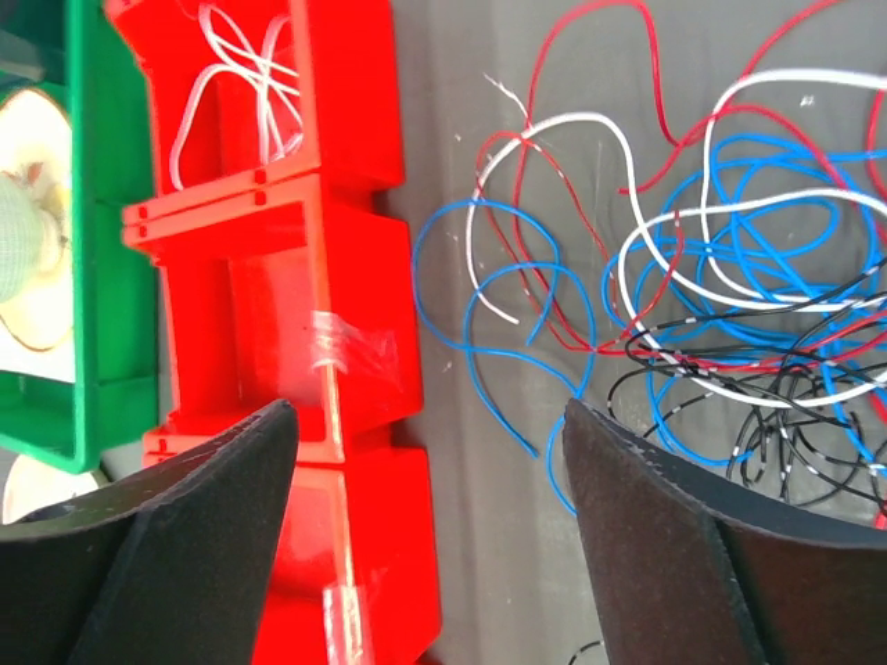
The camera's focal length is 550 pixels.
Relative to the end effector, the red divided bin at (254, 262) falls on the left.
Relative to the end effector, the green tray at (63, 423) falls on the left.
The red divided bin at (254, 262) lies ahead of the gripper tips, along the gripper axis, by 18 centimetres.
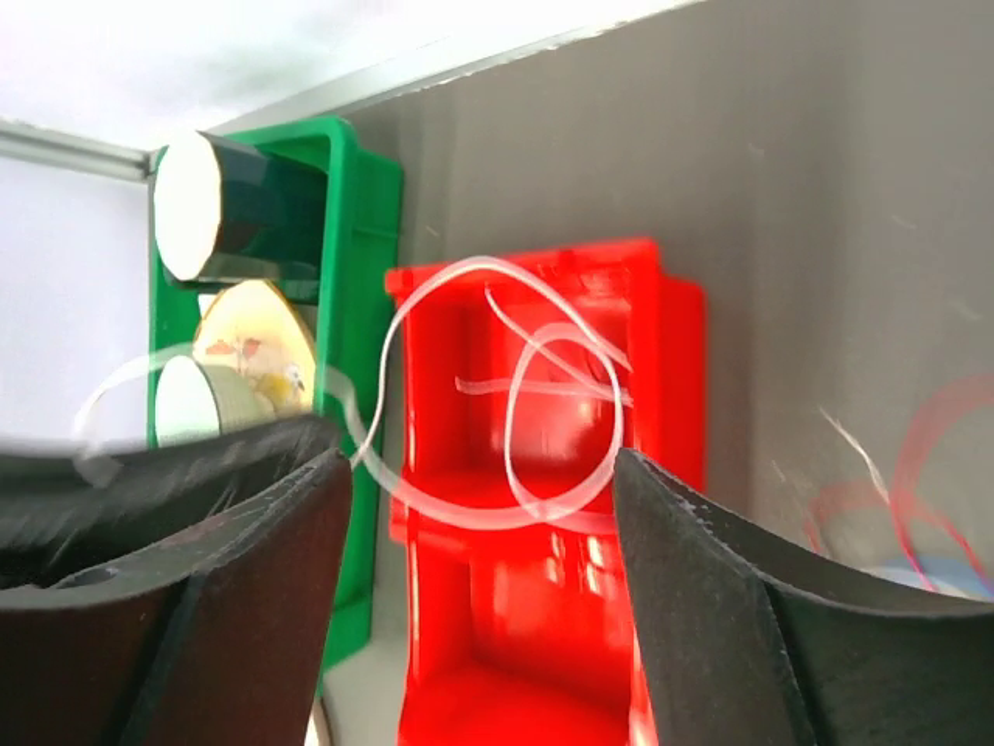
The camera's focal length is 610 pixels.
Relative to the end effector, the green tray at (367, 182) falls on the left.
Relative to the end effector, the red divided bin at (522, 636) falls on the right.
The red divided bin lies ahead of the gripper tips, along the gripper axis, by 3 centimetres.
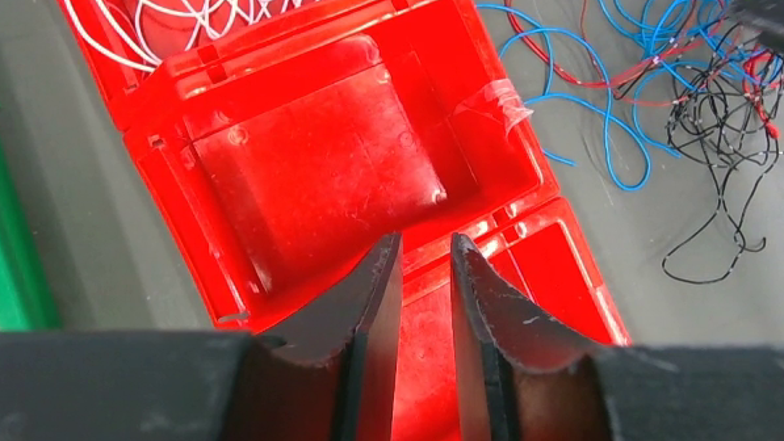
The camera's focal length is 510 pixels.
Relative to the end effector, the green tray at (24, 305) falls on the left.
Relative to the end effector, the red divided bin at (351, 120) falls on the left.
The red divided bin at (351, 120) lies ahead of the gripper tips, along the gripper axis, by 14 centimetres.
